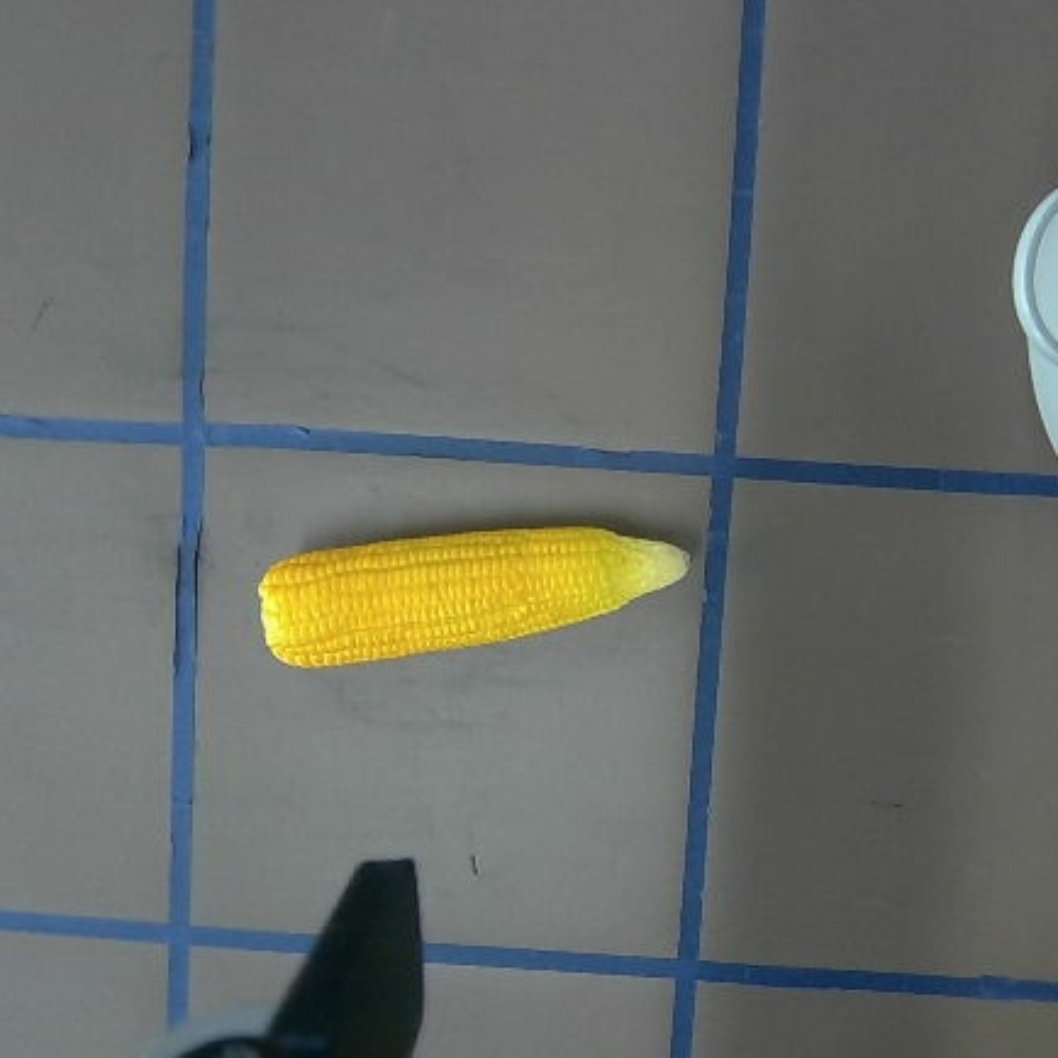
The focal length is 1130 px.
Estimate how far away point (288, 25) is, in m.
0.493
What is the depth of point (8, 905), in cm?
53.2
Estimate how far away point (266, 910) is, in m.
0.530
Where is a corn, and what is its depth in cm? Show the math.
Position in the image: (403, 596)
Edges: (261, 618), (686, 557)
Size in pixels = sqrt((686 - 261)^2 + (618 - 557)^2) = 429 px
Physical size: about 18.1 cm
Distance from the camera = focal length * physical size / size in pixels = 1130 * 18.1 / 429 = 47.7 cm
